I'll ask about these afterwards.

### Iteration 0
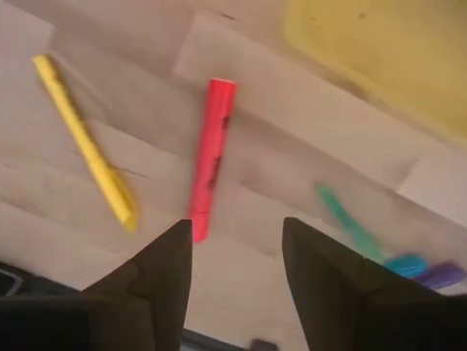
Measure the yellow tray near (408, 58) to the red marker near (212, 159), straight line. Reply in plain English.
My estimate is 146 millimeters.

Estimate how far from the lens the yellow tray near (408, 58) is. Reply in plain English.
218 millimeters or so.

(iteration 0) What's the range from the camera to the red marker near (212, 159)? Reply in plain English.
Estimated at 215 millimeters.


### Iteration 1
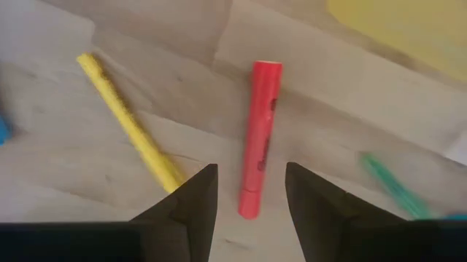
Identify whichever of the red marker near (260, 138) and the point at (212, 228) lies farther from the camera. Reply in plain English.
The red marker near (260, 138), it's more distant.

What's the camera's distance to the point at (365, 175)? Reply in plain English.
About 191 millimeters from the camera.

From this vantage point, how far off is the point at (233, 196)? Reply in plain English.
Depth: 198 millimeters.

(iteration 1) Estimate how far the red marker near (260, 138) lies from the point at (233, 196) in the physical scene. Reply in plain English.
I'd say 64 millimeters.

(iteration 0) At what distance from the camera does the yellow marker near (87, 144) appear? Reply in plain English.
212 millimeters.

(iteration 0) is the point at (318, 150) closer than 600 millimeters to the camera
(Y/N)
Y.

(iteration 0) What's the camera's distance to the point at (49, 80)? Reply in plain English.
Around 196 millimeters.

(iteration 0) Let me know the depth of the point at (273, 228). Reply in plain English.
Roughly 259 millimeters from the viewpoint.

